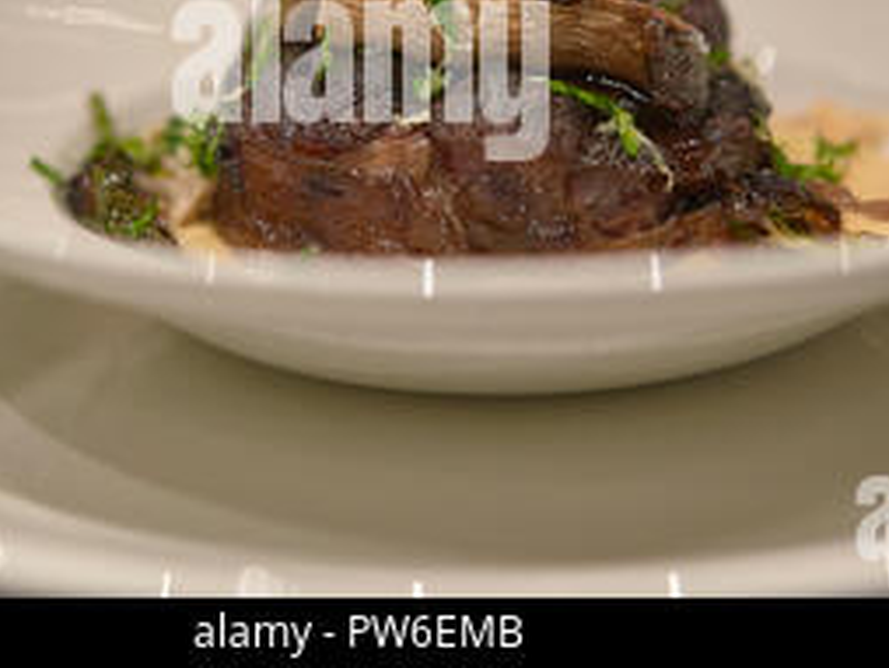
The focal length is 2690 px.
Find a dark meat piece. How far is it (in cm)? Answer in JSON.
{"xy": [509, 197], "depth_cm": 43.8}
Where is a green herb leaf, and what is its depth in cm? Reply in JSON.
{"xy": [617, 124], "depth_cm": 44.0}
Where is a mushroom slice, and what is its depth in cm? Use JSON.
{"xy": [572, 29], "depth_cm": 44.0}
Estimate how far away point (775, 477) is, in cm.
40.0
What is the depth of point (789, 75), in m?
0.54
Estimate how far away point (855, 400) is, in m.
0.42
